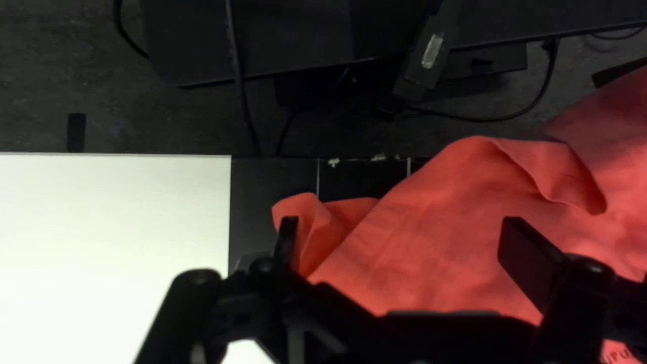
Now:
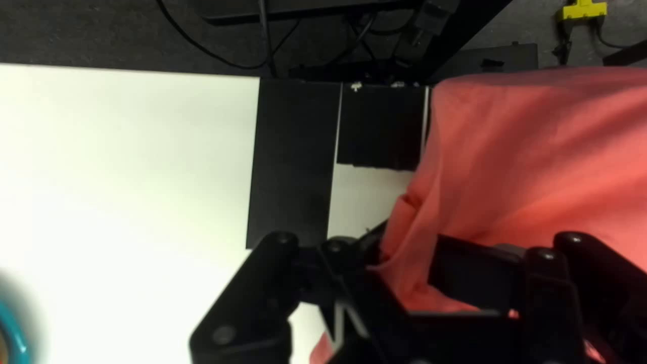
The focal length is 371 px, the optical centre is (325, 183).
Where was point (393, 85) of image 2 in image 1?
[373, 158]
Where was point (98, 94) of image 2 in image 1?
[62, 177]
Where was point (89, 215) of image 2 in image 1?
[62, 303]
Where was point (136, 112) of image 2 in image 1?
[104, 195]
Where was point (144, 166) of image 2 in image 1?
[116, 251]
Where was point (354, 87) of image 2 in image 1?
[331, 162]
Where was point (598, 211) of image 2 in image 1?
hidden
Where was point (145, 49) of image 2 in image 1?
[128, 60]
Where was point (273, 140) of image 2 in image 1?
[250, 219]
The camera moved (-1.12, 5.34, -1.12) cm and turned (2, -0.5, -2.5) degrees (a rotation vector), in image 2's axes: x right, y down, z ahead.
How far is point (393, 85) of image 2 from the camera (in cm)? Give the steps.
Match in image 1: (373, 158)
Lens distortion: small
With the camera's turn undone = (373, 158) rotated by (-2, 0.5, 2.5) degrees = (377, 173)
Disparity in y = 173 - 85 = 88 px
Pixels from centre = 173 - 183 = -10 px
Depth = (focal length * move down - pixels from centre * move ahead) / disparity = (371 * 5.34 - (-10) * (-1.12)) / 88 = (1981.14 - 11.2) / 88 = 1969.94 / 88 = 22.4 cm
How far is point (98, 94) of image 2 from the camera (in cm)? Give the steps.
Match in image 1: (62, 177)
Lens distortion: small
With the camera's turn undone = (62, 177) rotated by (-2, 0.5, 2.5) degrees = (67, 179)
Disparity in y = 179 - 94 = 85 px
Pixels from centre = 179 - 183 = -4 px
Depth = (focal length * move down - pixels from centre * move ahead) / disparity = (371 * 5.34 - (-4) * (-1.12)) / 85 = (1981.14 - 4.48) / 85 = 1976.66 / 85 = 23.3 cm
